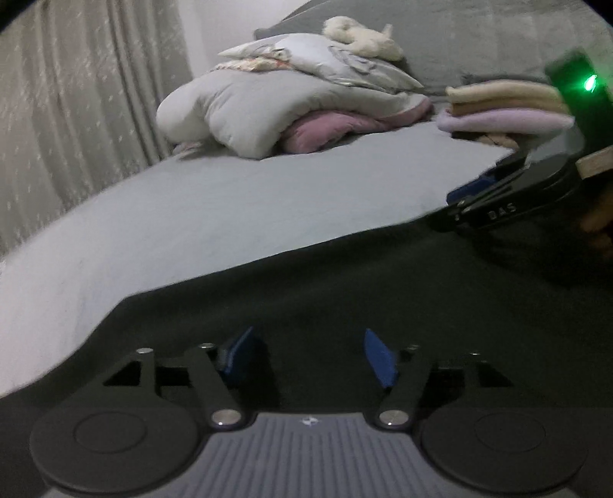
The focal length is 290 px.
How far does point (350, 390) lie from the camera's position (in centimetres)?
12.3

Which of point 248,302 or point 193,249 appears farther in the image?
point 193,249

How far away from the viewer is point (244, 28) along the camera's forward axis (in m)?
1.45

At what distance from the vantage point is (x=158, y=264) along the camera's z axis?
0.997 ft

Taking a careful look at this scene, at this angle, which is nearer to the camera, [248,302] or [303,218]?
[248,302]

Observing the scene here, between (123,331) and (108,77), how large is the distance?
2441 mm

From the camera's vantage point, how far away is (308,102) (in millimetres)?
558

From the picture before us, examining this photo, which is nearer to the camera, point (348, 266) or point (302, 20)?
point (348, 266)

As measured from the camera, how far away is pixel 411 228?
0.20 meters

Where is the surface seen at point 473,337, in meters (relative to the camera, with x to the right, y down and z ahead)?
(0.090, 0.039, 0.135)

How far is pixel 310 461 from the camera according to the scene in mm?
48

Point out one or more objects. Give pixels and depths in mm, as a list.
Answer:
- plush toy (363, 37): 662 mm

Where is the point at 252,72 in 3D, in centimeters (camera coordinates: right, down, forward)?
(-15.4, -52.5, 63.5)

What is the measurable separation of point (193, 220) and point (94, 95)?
7.138ft

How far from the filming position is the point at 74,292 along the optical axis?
29.9 cm

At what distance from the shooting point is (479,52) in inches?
21.96

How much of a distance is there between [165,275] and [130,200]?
548 mm

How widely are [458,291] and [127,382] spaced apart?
0.18 meters
